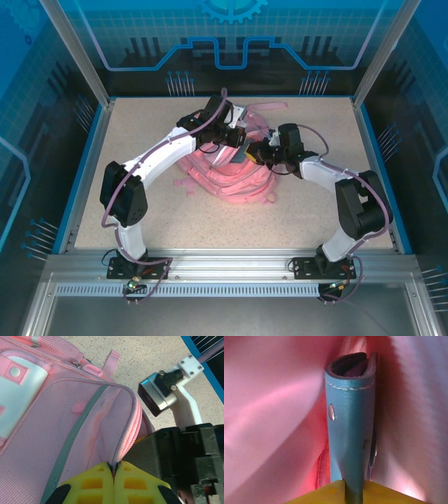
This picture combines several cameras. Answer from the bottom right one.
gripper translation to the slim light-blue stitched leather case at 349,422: Left: 2 millimeters, up: 39 millimeters, back: 4 millimeters
